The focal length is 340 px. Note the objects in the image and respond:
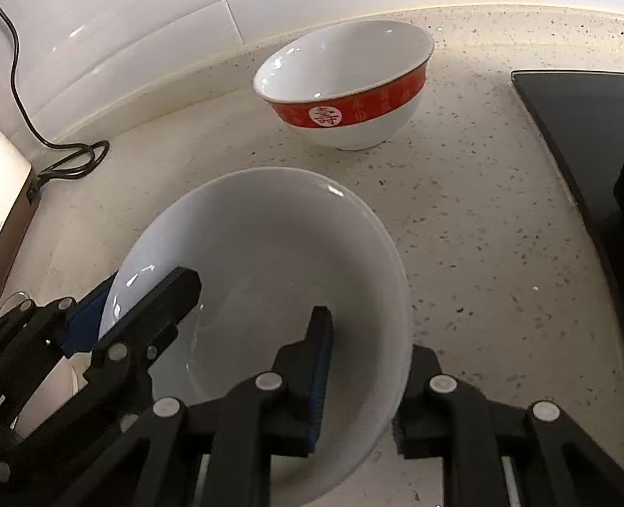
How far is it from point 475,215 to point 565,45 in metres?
0.245

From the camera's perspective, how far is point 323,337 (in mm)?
102

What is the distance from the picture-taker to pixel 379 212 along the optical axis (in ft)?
0.585

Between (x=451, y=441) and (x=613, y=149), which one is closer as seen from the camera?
(x=451, y=441)

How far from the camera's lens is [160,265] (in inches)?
5.56

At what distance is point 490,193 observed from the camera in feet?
0.528

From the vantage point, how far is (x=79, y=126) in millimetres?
377

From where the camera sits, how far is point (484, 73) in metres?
0.218

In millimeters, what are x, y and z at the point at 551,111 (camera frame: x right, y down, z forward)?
(154, -93, 168)

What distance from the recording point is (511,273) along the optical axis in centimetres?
13.5

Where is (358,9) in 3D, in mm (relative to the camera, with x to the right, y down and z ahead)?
(35, -219, 248)

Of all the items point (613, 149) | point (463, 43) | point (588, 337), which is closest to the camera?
point (588, 337)

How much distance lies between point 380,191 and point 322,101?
6.1 centimetres

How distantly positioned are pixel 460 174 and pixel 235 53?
254mm

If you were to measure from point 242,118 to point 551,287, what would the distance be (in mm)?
266

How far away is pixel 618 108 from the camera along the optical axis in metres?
0.150

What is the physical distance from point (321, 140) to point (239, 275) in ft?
0.294

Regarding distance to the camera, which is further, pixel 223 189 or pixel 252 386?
pixel 223 189

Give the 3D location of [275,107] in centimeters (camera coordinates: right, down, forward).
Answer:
(-2.1, -7.9, 17.4)

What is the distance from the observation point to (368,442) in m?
0.073

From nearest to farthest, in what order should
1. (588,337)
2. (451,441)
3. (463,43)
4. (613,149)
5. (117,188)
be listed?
(451,441)
(588,337)
(613,149)
(463,43)
(117,188)

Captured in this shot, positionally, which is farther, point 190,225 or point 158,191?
point 158,191

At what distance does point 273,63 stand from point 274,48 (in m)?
0.105
